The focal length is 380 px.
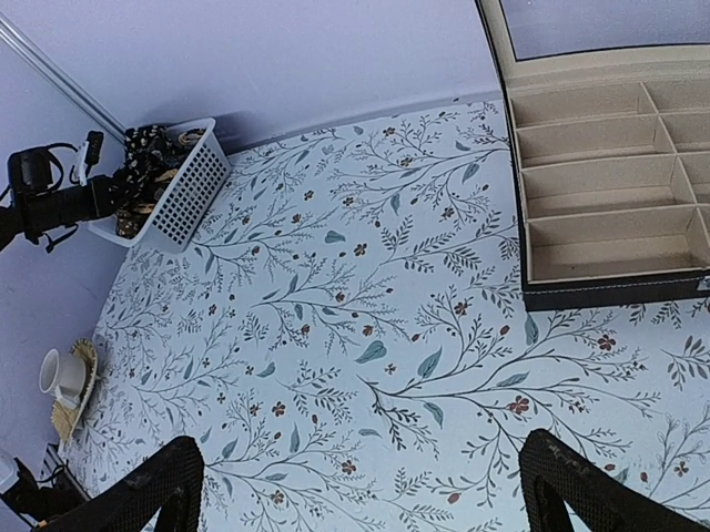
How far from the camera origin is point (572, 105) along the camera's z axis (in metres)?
0.358

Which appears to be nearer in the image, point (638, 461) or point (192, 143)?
point (638, 461)

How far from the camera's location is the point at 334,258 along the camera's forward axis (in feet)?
1.460

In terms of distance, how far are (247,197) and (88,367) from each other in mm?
457

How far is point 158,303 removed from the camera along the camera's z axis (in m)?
0.587

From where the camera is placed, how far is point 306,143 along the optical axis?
59.7 cm

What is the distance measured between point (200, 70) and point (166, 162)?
176 millimetres

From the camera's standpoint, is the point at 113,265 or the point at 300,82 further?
the point at 113,265

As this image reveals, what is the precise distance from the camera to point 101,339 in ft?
2.092

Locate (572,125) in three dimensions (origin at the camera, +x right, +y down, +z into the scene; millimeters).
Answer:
(220, -140, 325)

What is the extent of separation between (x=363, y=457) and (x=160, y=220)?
0.463 metres

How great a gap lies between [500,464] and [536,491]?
0.214 metres

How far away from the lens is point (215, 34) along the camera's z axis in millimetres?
485

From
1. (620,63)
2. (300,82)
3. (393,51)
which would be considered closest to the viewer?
(620,63)

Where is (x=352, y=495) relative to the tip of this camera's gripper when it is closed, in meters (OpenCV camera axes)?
(-0.006, 0.159, 0.206)

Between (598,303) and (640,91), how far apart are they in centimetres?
25.5

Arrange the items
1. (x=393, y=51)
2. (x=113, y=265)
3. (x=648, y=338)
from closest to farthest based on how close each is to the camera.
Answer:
(x=648, y=338), (x=393, y=51), (x=113, y=265)

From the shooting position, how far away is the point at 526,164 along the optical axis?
364 millimetres

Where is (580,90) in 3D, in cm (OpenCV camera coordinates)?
(25.1, -19.4, 34.3)

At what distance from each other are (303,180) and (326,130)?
0.106m

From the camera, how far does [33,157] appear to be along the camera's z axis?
389 millimetres

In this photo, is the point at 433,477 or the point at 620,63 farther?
the point at 620,63

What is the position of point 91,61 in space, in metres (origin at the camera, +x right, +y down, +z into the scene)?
(-0.538, -0.409, 0.560)

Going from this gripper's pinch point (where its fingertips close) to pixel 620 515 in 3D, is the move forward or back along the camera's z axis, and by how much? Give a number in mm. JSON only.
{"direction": "back", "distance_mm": 45}

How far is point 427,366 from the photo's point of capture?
0.331m

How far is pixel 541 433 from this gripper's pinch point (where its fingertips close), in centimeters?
4.9

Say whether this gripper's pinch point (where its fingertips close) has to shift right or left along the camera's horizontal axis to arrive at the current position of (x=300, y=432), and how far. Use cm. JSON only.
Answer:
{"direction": "left", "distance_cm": 5.9}
